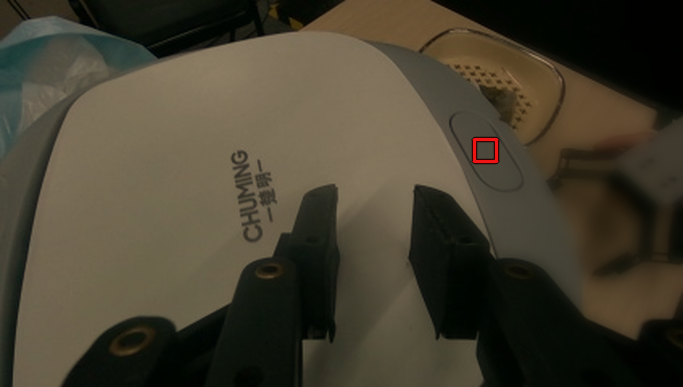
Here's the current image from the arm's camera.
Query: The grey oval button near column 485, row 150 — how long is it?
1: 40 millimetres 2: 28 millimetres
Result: 1
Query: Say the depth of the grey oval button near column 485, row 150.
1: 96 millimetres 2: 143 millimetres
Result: 2
